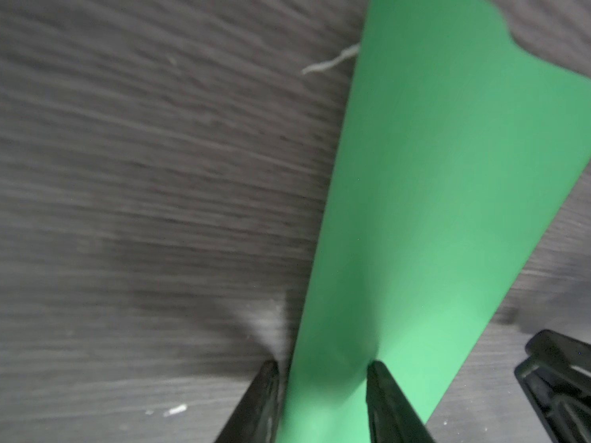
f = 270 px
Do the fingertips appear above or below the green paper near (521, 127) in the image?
below
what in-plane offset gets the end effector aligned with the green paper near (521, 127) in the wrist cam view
right by 58 mm; up by 78 mm
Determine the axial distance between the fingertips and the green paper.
16 mm
